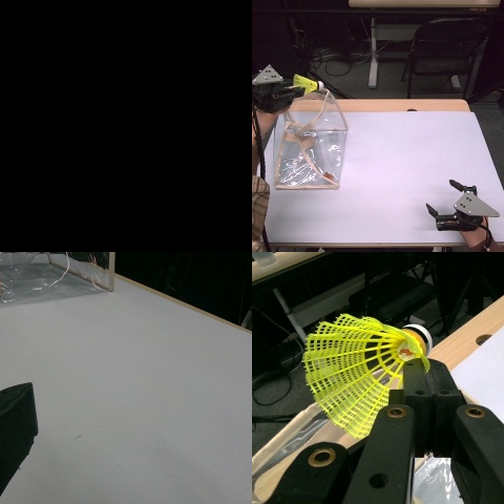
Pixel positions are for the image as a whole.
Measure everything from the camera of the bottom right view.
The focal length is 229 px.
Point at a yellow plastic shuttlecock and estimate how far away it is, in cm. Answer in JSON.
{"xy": [354, 375], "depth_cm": 16.0}
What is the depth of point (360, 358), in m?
0.16
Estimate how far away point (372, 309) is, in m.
1.15
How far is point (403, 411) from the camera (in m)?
0.08
